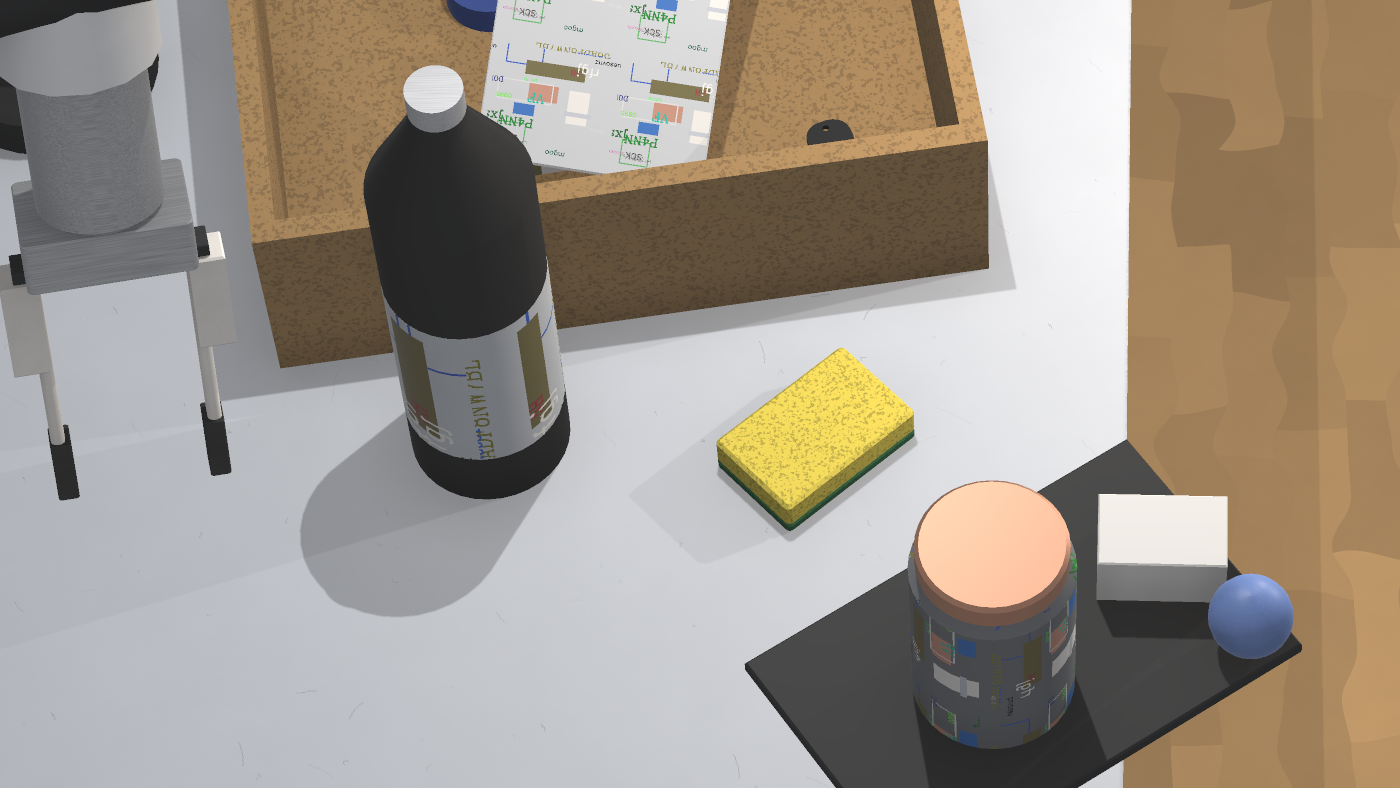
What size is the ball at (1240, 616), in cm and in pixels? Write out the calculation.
True span ≈ 3.9 cm
Opposite edges: (1208, 616), (1293, 616)
Span in the image = 1293 − 1208 = 85 px
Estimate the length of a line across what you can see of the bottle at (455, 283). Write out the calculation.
True span ≈ 8.7 cm
Opposite edges: (383, 296), (547, 267)
Span in the image = √((547 − 383)² + (296 − 267)²) = 167 px
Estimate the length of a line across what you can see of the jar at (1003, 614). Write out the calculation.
True span ≈ 7.5 cm
Opposite edges: (909, 614), (1075, 614)
Span in the image = 1075 − 909 = 166 px
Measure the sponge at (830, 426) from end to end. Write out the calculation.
True span ≈ 9.7 cm
Opposite edges: (746, 491), (884, 385)
Span in the image = √((884 − 746)² + (491 − 385)²) = 174 px
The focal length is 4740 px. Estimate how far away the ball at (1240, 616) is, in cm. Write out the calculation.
Depth = focal length × true span / span in the image = 4740 × 3.9 / 85 = 217.5 cm
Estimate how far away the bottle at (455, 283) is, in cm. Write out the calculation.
Depth = focal length × true span / span in the image = 4740 × 8.7 / 167 = 246.9 cm
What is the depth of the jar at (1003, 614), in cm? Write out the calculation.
Depth = focal length × true span / span in the image = 4740 × 7.5 / 166 = 214.2 cm
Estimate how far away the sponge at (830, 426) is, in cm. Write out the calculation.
Depth = focal length × true span / span in the image = 4740 × 9.7 / 174 = 264.2 cm
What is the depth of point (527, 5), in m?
2.634
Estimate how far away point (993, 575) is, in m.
2.115
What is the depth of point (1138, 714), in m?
2.214
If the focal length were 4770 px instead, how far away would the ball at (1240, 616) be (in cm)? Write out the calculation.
Depth = focal length × true span / span in the image = 4770 × 3.9 / 85 = 218.9 cm
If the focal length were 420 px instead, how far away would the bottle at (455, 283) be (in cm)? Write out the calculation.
Depth = focal length × true span / span in the image = 420 × 8.7 / 167 = 21.9 cm
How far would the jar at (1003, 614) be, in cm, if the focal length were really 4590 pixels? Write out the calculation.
Depth = focal length × true span / span in the image = 4590 × 7.5 / 166 = 207.4 cm
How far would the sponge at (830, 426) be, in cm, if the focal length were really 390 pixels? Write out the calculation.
Depth = focal length × true span / span in the image = 390 × 9.7 / 174 = 21.7 cm
